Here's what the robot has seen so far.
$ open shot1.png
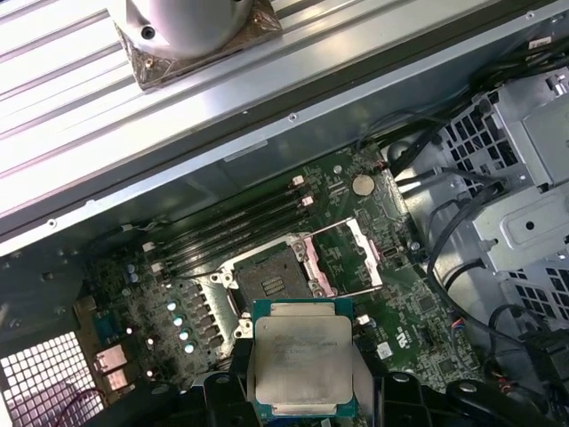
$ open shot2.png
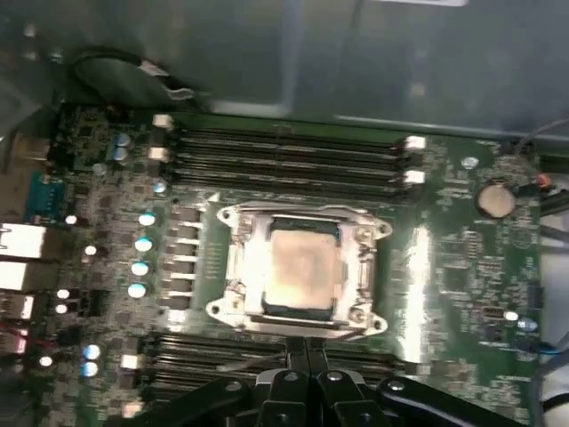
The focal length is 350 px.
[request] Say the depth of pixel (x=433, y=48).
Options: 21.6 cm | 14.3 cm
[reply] 14.3 cm
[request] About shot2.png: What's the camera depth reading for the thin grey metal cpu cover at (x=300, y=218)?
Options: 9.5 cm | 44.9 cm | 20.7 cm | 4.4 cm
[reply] 20.7 cm
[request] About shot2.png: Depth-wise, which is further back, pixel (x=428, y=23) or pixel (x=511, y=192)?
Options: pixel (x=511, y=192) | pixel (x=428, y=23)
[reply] pixel (x=511, y=192)
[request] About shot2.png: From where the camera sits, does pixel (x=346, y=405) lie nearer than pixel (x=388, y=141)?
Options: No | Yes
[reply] Yes
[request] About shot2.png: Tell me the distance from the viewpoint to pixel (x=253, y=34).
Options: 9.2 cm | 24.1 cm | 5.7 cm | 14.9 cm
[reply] 14.9 cm
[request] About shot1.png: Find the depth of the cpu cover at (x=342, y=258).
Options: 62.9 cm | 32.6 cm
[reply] 32.6 cm
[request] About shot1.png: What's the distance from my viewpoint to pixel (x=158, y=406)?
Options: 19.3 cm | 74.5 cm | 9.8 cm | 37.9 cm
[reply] 9.8 cm
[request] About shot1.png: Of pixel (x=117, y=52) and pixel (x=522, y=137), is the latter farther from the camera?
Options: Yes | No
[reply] No
